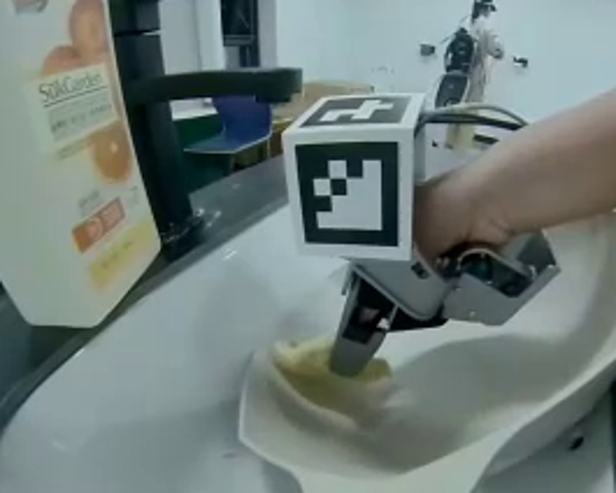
At what distance from the camera does pixel (87, 366) appear? Use meters.
Answer:
0.203 m
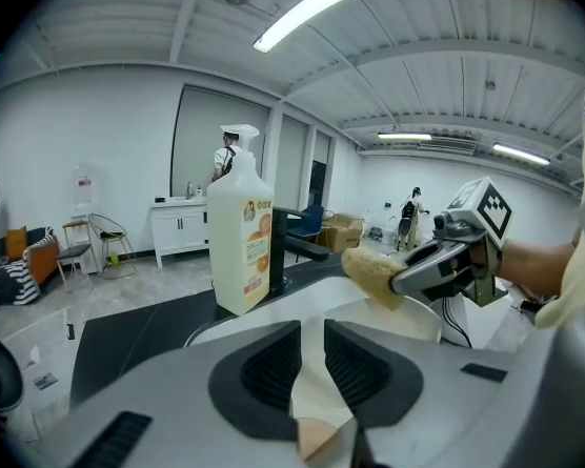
At what distance from the camera does the pan at (416, 320) appear? Use meters.
Answer:
0.221 m
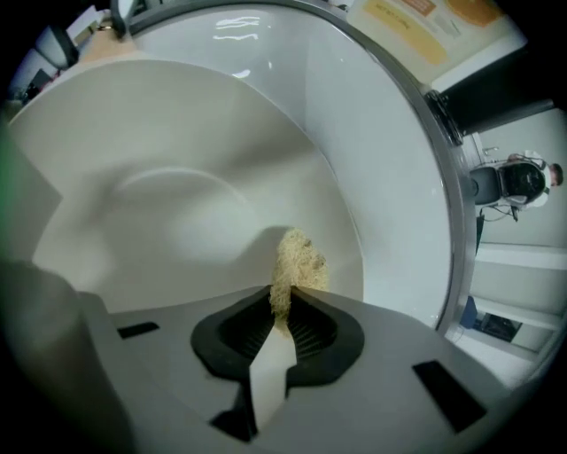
At what distance from the camera does the pale yellow scrubber at (297, 265) appear? Use meters.
Answer:
0.120 m
